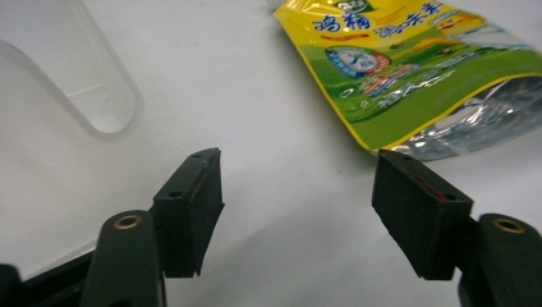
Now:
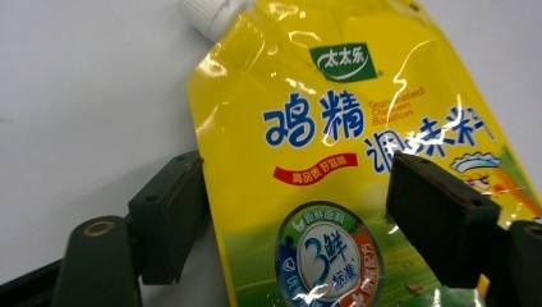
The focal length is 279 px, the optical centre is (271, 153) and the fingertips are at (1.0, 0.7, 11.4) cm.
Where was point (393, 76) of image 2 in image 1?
[385, 8]
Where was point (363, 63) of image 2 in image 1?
[365, 5]
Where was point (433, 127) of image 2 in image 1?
[414, 15]
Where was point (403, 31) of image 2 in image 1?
out of view
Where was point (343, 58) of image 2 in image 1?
[352, 4]
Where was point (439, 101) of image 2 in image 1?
[415, 6]
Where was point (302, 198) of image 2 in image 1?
[337, 43]
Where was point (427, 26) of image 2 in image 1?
out of view
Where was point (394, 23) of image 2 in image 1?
out of view
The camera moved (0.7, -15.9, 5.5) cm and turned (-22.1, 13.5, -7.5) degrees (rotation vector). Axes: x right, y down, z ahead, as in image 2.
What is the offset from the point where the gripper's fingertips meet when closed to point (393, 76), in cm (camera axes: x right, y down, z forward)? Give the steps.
In image 1: (385, 8)
Lens distortion: small
Corrected for the turn = (385, 8) rotated by (22.1, -13.5, 7.5) degrees = (367, -131)
Shift in y = -131 - 76 = -207 px
Pixels from centre = -131 - 153 = -284 px
Depth = (focal length * move down - pixels from centre * move ahead) / shift = (279 * (-15.9) - (-284) * 5.5) / (-207) = (-4436.1 - (-1562)) / (-207) = -2874.1 / (-207) = 13.9 cm
Right of the camera = (x - centre x) * depth / focal length = (393 - 271) * 13.9 / 279 = 6.1 cm
Down from the camera = (y - centre y) * depth / focal length = (76 - 153) * 13.9 / 279 = -3.8 cm
Offset = (right, down, depth) - fingertips = (6.1, -3.8, 13.9) - (1.0, 0.7, 11.4) = (5.1, -4.5, 2.5) cm
Between the fingers? no
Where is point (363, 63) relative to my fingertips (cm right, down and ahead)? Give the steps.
In image 1: (365, 5)
Lens distortion: small
Corrected for the turn = (365, 5) rotated by (22.1, -13.5, 7.5) degrees = (346, -144)
Shift in y = -144 - 63 = -207 px
Pixels from centre = -144 - 153 = -297 px
Depth = (focal length * move down - pixels from centre * move ahead) / shift = (279 * (-15.9) - (-297) * 5.5) / (-207) = (-4436.1 - (-1633.5)) / (-207) = -2802.6 / (-207) = 13.5 cm
Right of the camera = (x - centre x) * depth / focal length = (363 - 271) * 13.5 / 279 = 4.5 cm
Down from the camera = (y - centre y) * depth / focal length = (63 - 153) * 13.5 / 279 = -4.4 cm
Offset = (right, down, depth) - fingertips = (4.5, -4.4, 13.5) - (1.0, 0.7, 11.4) = (3.5, -5.1, 2.1) cm
Between the fingers? no
